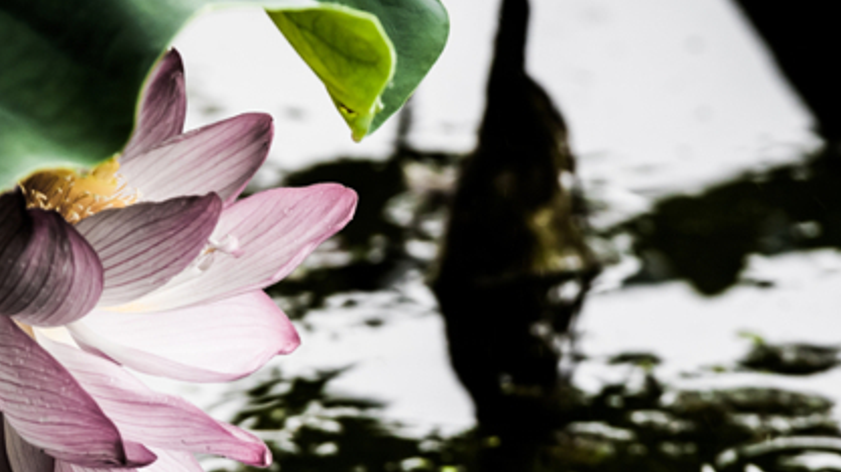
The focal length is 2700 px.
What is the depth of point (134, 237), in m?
1.047
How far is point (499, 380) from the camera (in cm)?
178.0
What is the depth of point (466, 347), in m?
1.827
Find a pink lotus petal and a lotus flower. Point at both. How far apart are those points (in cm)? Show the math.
Pink lotus petal: at (154, 410), depth ~ 106.2 cm
Lotus flower: at (101, 325), depth ~ 108.8 cm
Offset in the image plane ~ 4.2 cm
Depth offset = 108.8 - 106.2 = 2.6 cm
Straight-line distance = sqrt(offset in the image plane**2 + depth offset**2) = sqrt(4.2**2 + 2.6**2) = 4.9 cm
